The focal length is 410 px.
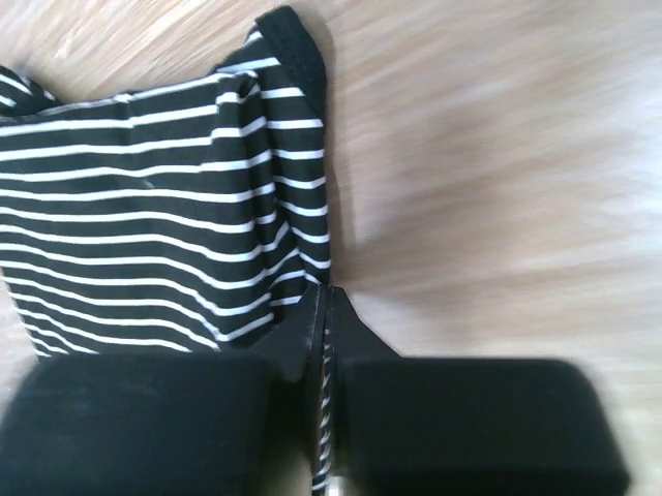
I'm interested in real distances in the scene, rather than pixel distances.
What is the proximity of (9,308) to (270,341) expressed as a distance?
0.991 feet

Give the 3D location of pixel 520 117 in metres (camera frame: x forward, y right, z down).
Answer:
(0.112, 0.052, -0.036)

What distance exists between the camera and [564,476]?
0.094 feet

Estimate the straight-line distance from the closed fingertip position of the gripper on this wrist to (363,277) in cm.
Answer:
1.6

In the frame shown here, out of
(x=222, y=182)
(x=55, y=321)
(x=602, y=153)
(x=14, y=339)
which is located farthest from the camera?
(x=14, y=339)

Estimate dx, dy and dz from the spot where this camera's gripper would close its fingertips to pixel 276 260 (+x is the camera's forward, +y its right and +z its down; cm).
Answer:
(0.0, -1.8, -1.3)

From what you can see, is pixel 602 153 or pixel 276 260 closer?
pixel 602 153

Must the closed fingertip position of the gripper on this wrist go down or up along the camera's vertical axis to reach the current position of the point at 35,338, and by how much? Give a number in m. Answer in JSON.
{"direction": "down", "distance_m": 0.041}

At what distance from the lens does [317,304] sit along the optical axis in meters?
0.12

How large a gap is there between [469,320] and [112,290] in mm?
169

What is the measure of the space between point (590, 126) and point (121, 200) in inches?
6.91

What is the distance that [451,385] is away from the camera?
3.3 centimetres

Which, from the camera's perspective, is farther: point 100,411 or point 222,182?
point 222,182

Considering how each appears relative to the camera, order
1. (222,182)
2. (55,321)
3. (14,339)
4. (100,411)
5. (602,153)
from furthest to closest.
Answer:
(14,339) → (55,321) → (222,182) → (602,153) → (100,411)

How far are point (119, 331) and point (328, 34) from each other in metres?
0.18

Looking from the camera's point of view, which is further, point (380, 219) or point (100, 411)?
point (380, 219)

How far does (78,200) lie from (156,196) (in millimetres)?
47

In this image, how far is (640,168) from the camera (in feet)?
0.34

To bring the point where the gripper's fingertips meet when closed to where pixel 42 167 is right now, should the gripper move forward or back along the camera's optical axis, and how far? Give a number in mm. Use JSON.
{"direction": "forward", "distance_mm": 34}

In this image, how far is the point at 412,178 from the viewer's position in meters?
0.13

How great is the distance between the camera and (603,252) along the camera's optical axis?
11.4 centimetres

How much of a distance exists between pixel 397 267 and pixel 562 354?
0.195 feet

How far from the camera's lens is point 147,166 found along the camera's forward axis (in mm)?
163

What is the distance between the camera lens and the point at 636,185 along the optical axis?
105 millimetres

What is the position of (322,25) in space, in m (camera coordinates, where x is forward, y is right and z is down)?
(0.127, -0.003, -0.070)

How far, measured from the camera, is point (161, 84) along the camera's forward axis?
16.3 centimetres

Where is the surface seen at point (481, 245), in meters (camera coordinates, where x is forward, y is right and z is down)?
(0.128, 0.047, -0.001)
